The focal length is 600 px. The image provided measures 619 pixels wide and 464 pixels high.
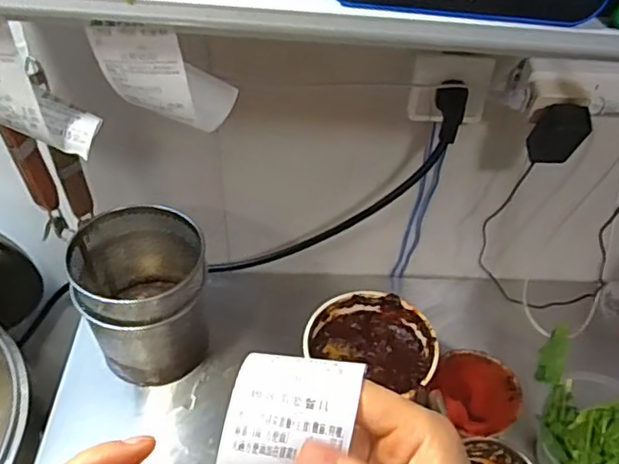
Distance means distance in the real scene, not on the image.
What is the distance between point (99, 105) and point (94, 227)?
0.149m

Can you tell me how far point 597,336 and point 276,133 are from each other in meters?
0.612

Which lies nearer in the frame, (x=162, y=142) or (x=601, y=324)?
(x=162, y=142)

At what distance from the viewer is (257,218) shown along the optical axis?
85.7 cm

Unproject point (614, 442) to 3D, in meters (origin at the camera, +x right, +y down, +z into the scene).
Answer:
(0.369, 0.256, 0.695)

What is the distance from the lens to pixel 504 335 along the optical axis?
2.953 ft

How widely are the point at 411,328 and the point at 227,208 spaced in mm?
302

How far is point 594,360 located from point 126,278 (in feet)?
2.426

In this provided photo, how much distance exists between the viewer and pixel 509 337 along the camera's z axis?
2.918 ft

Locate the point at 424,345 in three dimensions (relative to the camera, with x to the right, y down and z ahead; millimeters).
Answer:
(146, 145, 748)

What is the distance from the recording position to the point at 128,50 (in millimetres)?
401

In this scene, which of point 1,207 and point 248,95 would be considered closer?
point 248,95

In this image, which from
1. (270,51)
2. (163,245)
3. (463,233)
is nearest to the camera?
(270,51)

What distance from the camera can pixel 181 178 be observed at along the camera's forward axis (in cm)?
81.9

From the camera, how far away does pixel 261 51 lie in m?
0.724

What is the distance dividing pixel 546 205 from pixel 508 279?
0.133 metres

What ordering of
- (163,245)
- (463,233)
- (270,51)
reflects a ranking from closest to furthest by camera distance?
(270,51)
(163,245)
(463,233)

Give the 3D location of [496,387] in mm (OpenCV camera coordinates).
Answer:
(248, 206, 774)

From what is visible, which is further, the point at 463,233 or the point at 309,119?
the point at 463,233

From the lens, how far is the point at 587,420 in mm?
735

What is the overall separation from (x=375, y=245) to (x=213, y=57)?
367mm

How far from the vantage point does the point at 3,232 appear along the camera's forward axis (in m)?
0.901

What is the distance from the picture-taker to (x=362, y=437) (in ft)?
0.930
